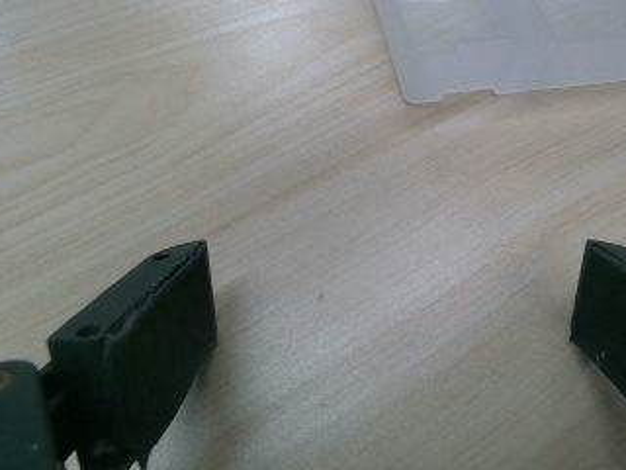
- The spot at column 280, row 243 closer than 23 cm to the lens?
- yes
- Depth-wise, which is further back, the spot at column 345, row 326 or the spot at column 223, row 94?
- The spot at column 223, row 94 is farther.
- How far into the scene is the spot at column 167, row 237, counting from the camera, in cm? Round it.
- Maybe 12 cm.
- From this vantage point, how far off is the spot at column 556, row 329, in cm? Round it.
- 10 cm from the camera.
